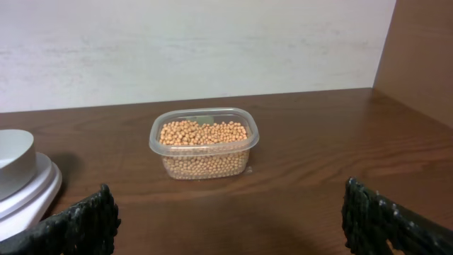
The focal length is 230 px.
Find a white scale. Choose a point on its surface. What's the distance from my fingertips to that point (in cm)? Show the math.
Where the fingertips would meet: pixel (223, 210), depth ≈ 9.5 cm
White scale: pixel (24, 206), depth ≈ 27.8 cm
Ahead = object depth − fingertip depth = 27.8 − 9.5 = 18.3 cm
Right of the fingertips ≈ -24.4 cm
Down from the fingertips ≈ 6.3 cm
Straight-line distance = √(ahead² + right² + down²) = √(18.3² + (-24.4)² + 6.3²) = 31.1 cm
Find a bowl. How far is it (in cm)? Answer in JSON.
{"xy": [18, 153], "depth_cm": 27.5}
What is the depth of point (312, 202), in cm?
31.7
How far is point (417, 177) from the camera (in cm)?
35.8
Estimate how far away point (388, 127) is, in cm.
49.3
